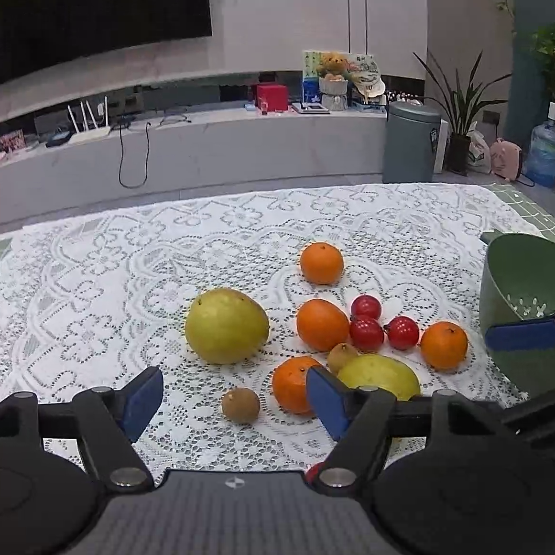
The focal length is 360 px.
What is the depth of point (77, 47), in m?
1.214
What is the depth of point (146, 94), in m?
1.542
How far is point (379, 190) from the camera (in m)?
0.559
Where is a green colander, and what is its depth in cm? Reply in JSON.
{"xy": [534, 304], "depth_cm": 30.9}
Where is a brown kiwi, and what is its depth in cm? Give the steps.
Position in the image: (241, 404)
Opposite edges: (221, 406), (260, 406)
Size in the image = 260 - 221 = 39 px
Actual size ~ 2.9 cm
Distance from the camera = focal length * actual size / size in the image = 360 * 2.9 / 39 = 26.8 cm
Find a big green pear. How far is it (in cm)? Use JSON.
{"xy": [226, 325], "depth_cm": 27.3}
